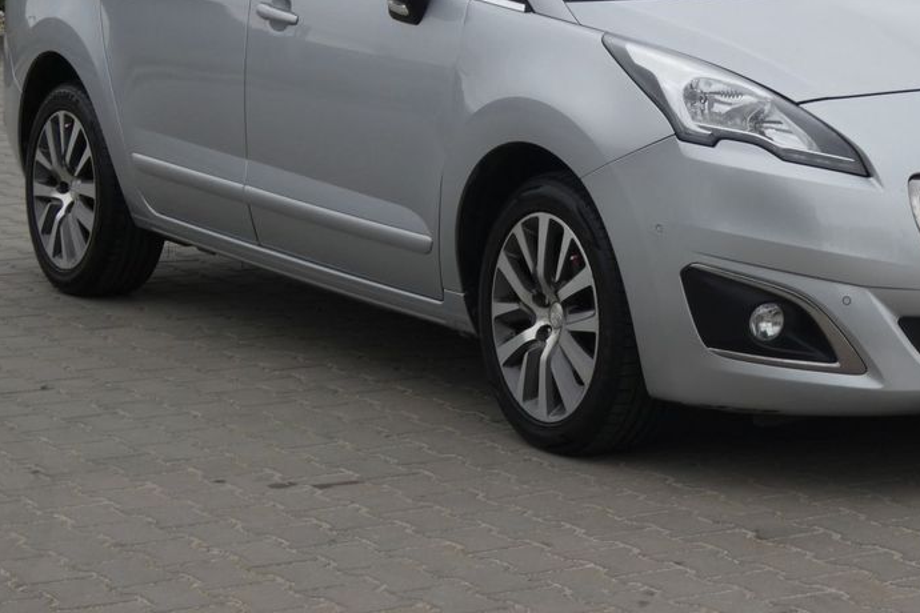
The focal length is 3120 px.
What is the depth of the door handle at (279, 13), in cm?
798.6
